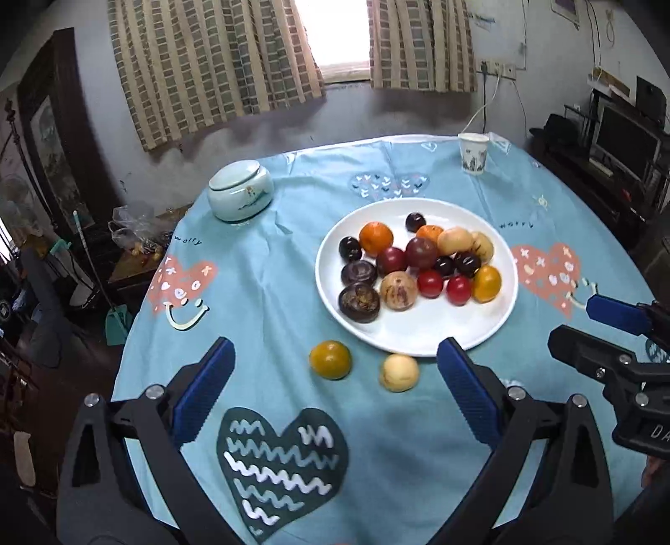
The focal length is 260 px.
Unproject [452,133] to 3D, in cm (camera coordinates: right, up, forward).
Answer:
(57.2, 64.2, 104.0)

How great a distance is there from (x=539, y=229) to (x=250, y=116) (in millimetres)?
1126

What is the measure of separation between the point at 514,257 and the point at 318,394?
0.327 metres

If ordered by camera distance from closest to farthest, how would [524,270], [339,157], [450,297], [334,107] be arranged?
[450,297] → [524,270] → [339,157] → [334,107]

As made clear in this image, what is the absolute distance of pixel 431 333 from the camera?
0.259m

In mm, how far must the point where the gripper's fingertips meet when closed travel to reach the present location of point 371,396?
140

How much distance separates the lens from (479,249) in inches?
11.19

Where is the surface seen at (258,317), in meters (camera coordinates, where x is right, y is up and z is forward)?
(-0.096, -0.064, 0.309)

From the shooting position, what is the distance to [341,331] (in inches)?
11.18

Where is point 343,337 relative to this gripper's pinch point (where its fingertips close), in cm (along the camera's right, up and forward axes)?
(0.9, -4.5, 14.8)

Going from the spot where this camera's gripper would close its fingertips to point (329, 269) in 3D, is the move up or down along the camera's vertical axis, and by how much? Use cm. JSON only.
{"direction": "up", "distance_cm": 3.0}

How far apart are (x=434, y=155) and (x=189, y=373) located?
2.080ft

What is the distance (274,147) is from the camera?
3.538 feet

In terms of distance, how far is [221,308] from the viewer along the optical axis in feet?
1.064

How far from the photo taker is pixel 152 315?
322mm

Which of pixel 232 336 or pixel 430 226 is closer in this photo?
pixel 232 336

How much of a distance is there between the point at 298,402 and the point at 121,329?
1.716 m

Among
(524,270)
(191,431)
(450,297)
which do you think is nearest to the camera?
(191,431)

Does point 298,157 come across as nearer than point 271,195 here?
No

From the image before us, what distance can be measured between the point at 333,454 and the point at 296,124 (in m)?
1.157

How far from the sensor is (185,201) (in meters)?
1.198

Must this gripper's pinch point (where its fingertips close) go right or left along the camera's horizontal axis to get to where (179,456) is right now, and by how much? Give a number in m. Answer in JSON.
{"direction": "left", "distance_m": 0.038}

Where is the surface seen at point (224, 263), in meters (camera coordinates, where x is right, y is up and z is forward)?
(-0.177, 0.004, 0.388)

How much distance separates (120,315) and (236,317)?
1.607 metres

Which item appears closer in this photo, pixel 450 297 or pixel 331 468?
pixel 331 468

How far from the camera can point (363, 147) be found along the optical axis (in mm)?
613

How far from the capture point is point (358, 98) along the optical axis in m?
0.940
